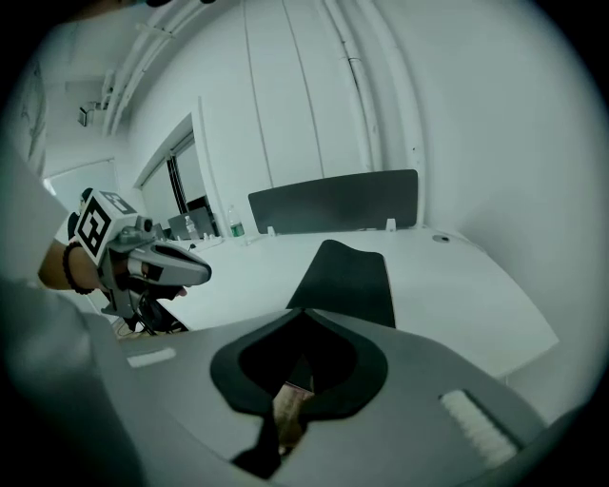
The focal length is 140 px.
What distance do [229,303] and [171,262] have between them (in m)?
0.262

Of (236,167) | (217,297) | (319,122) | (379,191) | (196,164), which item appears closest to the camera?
(217,297)

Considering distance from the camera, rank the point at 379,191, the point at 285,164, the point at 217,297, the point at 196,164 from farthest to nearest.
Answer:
the point at 196,164
the point at 285,164
the point at 379,191
the point at 217,297

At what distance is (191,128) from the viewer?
907mm

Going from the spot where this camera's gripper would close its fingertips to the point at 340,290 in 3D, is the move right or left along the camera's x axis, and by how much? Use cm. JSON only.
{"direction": "right", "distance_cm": 8.9}

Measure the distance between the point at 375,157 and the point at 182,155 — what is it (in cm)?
178.8

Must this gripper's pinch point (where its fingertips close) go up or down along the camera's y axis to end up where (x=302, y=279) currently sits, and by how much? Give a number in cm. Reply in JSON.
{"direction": "down", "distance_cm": 5.0}

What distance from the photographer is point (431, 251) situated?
1.248ft

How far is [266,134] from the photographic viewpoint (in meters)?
0.679

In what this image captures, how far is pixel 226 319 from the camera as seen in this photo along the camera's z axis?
29.8 centimetres

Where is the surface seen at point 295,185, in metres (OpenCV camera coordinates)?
(-0.043, -0.250, 0.628)

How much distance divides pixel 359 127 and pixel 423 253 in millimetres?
536

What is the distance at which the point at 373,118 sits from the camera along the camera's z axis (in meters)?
0.465

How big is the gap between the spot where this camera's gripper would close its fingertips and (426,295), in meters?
0.316

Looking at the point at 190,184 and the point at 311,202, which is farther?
the point at 190,184

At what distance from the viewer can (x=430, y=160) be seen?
18.28 inches

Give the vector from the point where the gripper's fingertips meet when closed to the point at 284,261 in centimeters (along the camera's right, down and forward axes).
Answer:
(-6.9, 2.4, 41.0)

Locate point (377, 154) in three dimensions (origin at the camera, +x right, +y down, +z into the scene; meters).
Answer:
(0.308, -0.364, 0.523)

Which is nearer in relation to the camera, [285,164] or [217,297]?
[217,297]

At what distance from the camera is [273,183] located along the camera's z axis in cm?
79.1

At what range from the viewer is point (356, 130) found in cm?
49.5

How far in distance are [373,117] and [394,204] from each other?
38.4cm

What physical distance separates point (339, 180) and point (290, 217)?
293 millimetres

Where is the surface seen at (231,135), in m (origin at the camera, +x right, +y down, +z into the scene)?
(-0.459, -0.656, 0.729)

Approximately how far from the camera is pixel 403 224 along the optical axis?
1.807 ft

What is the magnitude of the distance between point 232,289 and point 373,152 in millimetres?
740

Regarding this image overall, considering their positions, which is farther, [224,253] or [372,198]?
[224,253]
